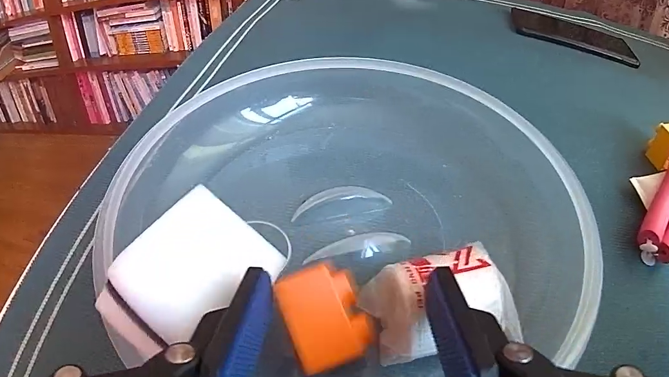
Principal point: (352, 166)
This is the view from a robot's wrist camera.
[request] how far is the printed packet from the camera along each axis (x right, y up, z backward)? give three numbers in m.
[reply] (0.046, -0.038, -0.126)
[request] in camera coordinates (x right, y up, z backward), what is the position of the white sponge? use m.
[reply] (-0.049, -0.029, -0.111)
